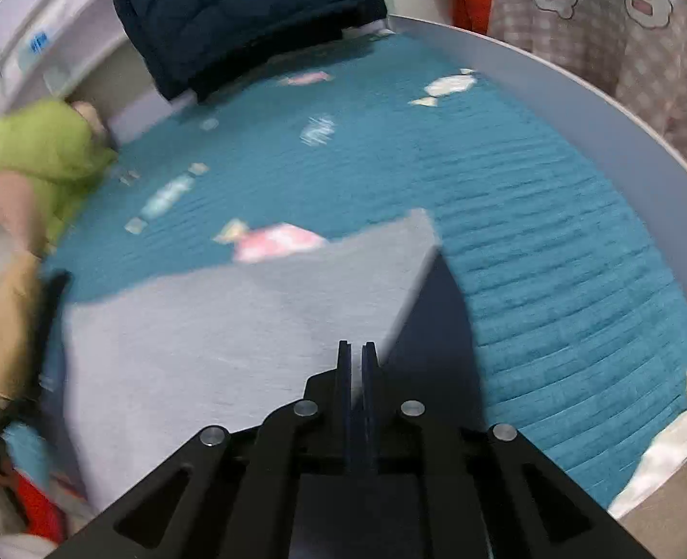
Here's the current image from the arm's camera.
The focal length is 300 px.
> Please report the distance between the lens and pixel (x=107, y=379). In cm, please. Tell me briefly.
The depth of pixel (x=107, y=379) is 20.9 centimeters.
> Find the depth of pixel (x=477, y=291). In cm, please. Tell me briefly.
Seen from the camera, pixel (x=477, y=291) lies at a depth of 16.5 centimeters.
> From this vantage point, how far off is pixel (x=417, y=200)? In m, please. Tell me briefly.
The range from the camera to pixel (x=417, y=200) is 0.221 meters.
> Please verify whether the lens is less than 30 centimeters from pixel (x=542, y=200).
yes
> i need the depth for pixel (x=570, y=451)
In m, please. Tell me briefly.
Relative to the camera, pixel (x=570, y=451) sits at a depth of 0.099 meters.
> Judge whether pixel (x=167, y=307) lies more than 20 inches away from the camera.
no
